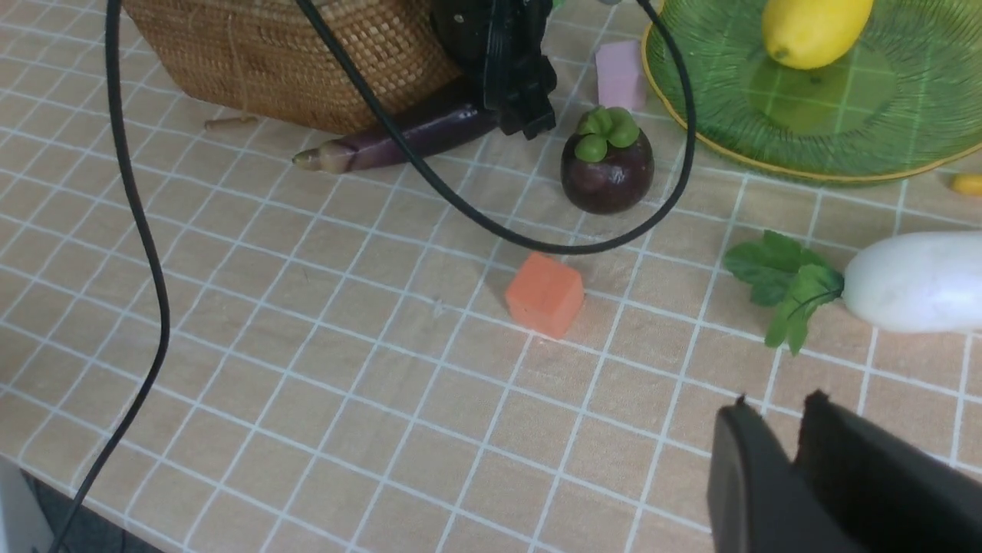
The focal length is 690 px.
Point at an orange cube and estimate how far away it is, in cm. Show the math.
Position in the image: (543, 294)
Edge pixels: (513, 280), (578, 312)
Apparent size = √((578 − 513)² + (312 − 280)²) = 72 px
Real size ≈ 4.8 cm
Distance = focal length × real size ÷ apparent size = 690 × 4.8 ÷ 72 = 46.0 cm
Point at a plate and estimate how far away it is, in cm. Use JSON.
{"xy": [861, 121], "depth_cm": 49.8}
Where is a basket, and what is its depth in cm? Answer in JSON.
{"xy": [243, 54], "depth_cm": 51.8}
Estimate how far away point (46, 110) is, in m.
0.66
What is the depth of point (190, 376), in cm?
47.7
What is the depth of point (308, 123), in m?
0.57
